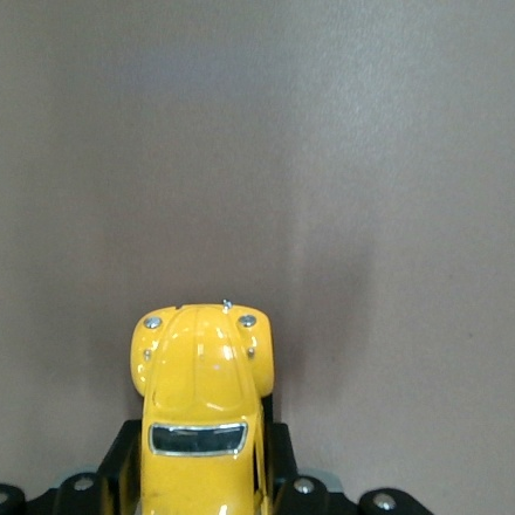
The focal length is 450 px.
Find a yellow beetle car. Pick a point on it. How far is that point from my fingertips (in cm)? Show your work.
Where the fingertips would meet: at (208, 447), depth ≈ 16.4 cm
Yellow beetle car: at (203, 363), depth ≈ 13.4 cm
Ahead = object depth - fingertip depth = 13.4 - 16.4 = -3.0 cm
Right of the fingertips ≈ 0.0 cm
Down from the fingertips ≈ -3.6 cm
Total distance = √(ahead² + right² + down²) = √((-3.0)² + 0.0² + (-3.6)²) = 4.7 cm
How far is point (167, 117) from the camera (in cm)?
16.3
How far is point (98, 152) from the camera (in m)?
0.165
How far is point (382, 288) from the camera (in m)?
0.163
